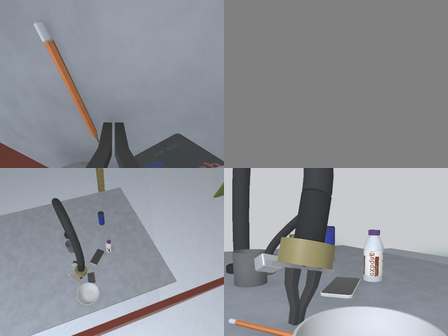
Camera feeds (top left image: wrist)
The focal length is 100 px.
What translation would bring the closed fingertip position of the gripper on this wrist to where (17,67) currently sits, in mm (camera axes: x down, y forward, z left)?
(-58, 5, 97)

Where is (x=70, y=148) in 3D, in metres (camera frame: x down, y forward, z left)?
(0.102, 0.160, 0.065)

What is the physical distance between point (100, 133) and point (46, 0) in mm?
129

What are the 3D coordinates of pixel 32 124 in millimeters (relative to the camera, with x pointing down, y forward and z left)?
(62, 155, 122)

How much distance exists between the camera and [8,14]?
0.252 ft

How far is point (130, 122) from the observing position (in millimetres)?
98

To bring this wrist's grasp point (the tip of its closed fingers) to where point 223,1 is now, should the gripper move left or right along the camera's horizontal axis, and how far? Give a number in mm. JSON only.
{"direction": "right", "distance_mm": 49}

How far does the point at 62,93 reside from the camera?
104 mm

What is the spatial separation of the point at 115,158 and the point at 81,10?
0.17 m

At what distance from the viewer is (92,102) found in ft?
0.33

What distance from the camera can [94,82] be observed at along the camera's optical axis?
0.09 metres

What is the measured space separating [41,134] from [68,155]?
0.06 metres

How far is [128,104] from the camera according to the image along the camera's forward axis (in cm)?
8.8

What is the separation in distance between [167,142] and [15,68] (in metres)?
0.17

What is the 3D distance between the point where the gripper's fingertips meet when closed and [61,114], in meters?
0.07

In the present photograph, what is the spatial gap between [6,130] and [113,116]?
0.23 metres

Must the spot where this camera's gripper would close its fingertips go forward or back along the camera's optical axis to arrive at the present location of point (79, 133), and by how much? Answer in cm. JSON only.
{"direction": "forward", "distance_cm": 3.4}

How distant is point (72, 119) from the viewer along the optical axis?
12.1 cm

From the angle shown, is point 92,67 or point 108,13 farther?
point 92,67

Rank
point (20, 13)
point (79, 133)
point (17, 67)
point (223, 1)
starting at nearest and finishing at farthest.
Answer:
point (223, 1) → point (20, 13) → point (17, 67) → point (79, 133)

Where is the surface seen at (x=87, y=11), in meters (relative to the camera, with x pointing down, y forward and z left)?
(-0.044, 0.062, 0.015)

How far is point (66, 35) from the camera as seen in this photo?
7.3cm

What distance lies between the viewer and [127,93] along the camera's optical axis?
8.3cm

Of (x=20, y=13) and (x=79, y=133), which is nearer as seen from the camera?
(x=20, y=13)

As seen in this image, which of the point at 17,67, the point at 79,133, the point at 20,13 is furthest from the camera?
the point at 79,133

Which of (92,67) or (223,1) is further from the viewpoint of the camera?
(92,67)

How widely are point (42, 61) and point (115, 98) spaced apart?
2.87 inches
